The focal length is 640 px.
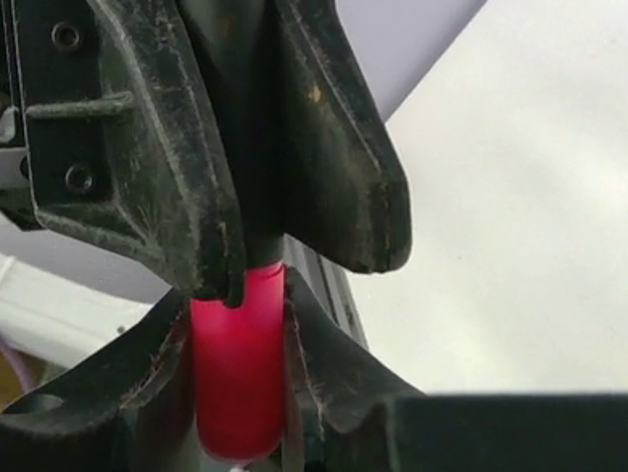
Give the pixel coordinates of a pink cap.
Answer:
(234, 377)

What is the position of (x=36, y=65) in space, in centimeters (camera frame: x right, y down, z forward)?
(-5.4, -3.3, 11.9)

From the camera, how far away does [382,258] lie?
92mm

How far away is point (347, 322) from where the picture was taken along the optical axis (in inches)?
21.83

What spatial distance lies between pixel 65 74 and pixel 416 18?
612 millimetres

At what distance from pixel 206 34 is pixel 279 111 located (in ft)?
0.055

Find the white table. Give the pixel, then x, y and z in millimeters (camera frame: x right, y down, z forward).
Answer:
(554, 229), at (151, -5, 414)

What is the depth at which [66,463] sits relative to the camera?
0.038 meters

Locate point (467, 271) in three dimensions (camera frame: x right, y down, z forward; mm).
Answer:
(108, 24, 462)

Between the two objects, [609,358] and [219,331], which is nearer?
[219,331]

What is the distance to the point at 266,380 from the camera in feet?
0.273

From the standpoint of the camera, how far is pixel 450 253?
0.487 meters

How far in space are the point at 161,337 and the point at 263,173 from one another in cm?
3.1

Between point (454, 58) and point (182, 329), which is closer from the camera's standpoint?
point (182, 329)

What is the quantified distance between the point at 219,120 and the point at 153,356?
0.037m

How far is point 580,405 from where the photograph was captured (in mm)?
36

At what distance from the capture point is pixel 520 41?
53.7 centimetres

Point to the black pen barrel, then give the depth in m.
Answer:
[218, 2], 0.091 m

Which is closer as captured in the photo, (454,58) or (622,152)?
(622,152)

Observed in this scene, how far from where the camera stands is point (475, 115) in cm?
54.2
